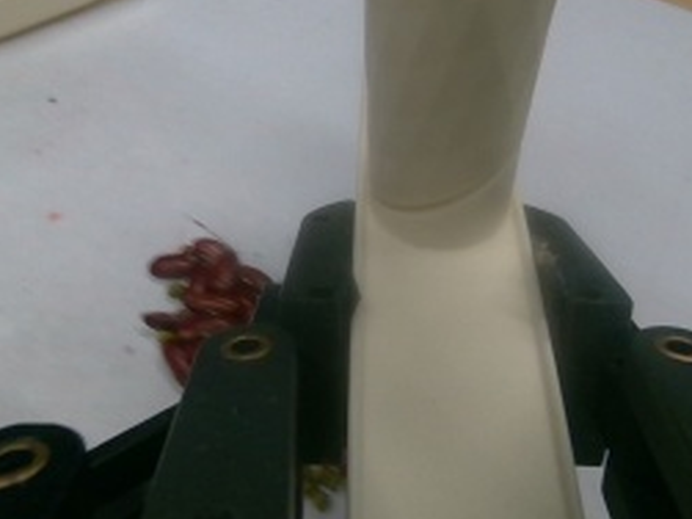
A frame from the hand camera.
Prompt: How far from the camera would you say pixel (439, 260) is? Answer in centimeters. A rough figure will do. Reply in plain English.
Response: Close to 9 centimeters.

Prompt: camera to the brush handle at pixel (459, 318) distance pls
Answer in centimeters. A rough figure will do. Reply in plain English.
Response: 8 centimeters from the camera.

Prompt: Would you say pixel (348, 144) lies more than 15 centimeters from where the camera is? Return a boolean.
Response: true

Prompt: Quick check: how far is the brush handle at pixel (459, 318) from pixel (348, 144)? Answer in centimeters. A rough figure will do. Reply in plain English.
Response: 16 centimeters

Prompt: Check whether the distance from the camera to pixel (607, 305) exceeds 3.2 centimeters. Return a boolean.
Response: true

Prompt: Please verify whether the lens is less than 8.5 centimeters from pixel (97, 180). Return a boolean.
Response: false

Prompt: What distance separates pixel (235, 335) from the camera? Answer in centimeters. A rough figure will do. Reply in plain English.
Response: Roughly 8 centimeters from the viewpoint.

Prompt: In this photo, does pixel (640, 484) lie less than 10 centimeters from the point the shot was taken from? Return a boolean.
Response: true

